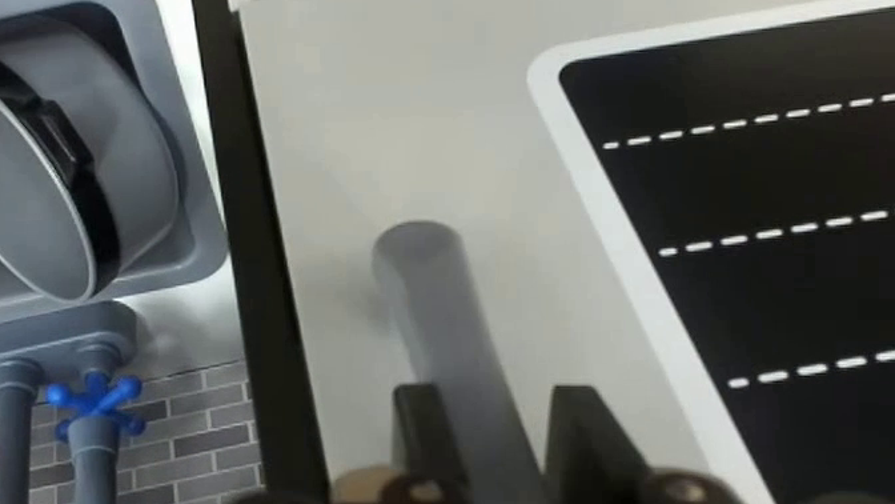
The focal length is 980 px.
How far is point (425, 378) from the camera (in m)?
0.17
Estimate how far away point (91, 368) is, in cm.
51.0
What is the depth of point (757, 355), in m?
0.22
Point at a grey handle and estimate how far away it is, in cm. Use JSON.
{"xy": [422, 275], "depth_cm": 17.9}
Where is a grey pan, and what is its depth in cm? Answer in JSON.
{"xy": [61, 159], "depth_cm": 39.2}
